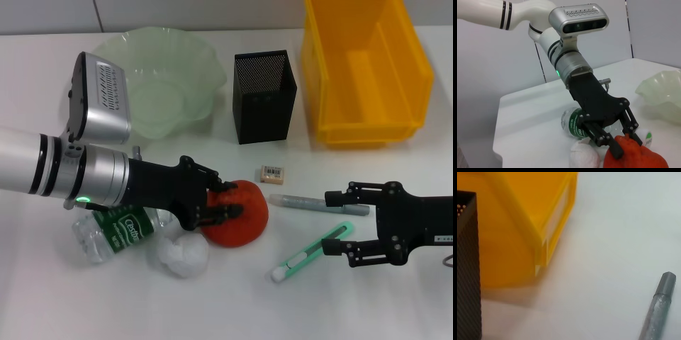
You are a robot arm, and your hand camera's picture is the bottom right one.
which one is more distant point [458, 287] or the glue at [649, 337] the glue at [649, 337]
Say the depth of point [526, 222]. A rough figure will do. approx. 29cm
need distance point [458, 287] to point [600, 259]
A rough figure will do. approx. 17cm
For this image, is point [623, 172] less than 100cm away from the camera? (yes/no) yes
